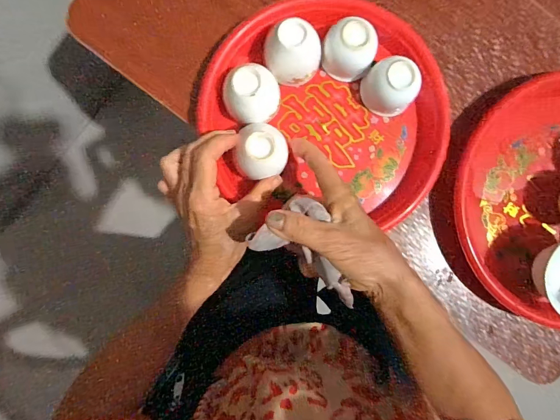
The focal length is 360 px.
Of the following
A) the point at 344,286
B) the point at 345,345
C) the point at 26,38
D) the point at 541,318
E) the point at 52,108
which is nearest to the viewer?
the point at 344,286

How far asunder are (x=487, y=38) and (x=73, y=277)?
39.63 inches

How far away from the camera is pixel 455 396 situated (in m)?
0.31

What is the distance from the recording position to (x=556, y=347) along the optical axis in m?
0.38

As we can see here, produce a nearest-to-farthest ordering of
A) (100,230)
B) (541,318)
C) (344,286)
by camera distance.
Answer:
(344,286) → (541,318) → (100,230)

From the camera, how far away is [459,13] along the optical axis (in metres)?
0.38

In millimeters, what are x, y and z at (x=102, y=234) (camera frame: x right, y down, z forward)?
(-476, 65, 969)

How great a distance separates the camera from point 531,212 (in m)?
0.38

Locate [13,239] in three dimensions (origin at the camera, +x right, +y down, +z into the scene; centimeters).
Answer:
(-60.0, 6.6, 81.5)

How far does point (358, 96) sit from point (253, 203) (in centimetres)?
16.2

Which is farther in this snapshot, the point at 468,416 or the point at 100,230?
the point at 100,230

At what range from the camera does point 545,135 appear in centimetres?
38.0

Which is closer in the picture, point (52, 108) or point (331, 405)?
point (331, 405)

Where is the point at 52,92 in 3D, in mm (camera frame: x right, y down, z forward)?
(-454, -235, 723)

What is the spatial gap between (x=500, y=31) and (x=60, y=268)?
3.328 ft

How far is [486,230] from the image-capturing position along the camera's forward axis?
0.38 metres

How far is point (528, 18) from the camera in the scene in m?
0.38

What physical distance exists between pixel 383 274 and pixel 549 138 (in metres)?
0.26

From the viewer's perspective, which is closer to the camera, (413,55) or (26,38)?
(413,55)

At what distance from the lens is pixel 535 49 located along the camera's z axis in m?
0.38

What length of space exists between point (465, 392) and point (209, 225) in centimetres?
26.6

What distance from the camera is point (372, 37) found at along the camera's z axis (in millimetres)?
337

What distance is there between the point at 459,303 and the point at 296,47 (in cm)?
31.1
